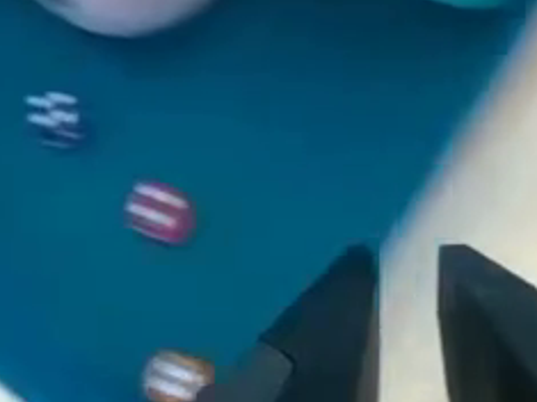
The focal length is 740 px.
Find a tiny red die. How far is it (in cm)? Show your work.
Pixel: (156, 206)
Edges: (128, 196), (193, 229)
Span in the image = √((193 - 128)² + (229 - 196)²) = 73 px
Actual span ≈ 2.1 cm
Depth = focal length × actual span / span in the image = 740 × 2.1 / 73 = 21.3 cm
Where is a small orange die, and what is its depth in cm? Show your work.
Pixel: (177, 373)
Edges: (151, 399), (193, 357)
Span in the image = √((193 - 151)² + (399 - 357)²) = 59 px
Actual span ≈ 1.5 cm
Depth = focal length × actual span / span in the image = 740 × 1.5 / 59 = 18.8 cm
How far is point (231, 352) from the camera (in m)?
0.209
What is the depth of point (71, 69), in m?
0.237
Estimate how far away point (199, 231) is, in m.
0.221
